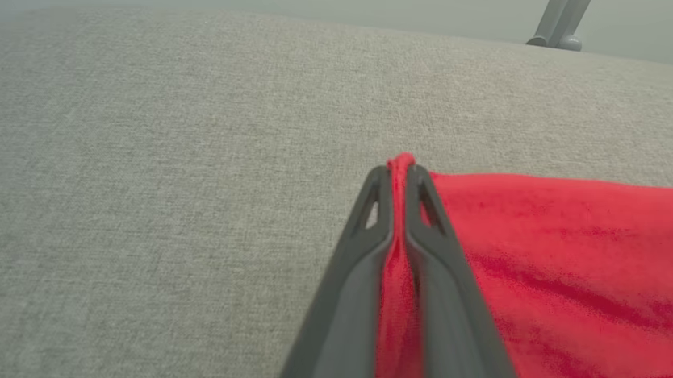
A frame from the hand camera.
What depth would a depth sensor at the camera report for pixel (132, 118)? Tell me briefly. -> Around 0.214 m.
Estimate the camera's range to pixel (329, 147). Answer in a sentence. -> I'd say 0.204 m.
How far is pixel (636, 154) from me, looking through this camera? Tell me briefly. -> Approximately 0.213 m.
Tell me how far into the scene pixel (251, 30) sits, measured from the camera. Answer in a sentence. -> That's 0.277 m.
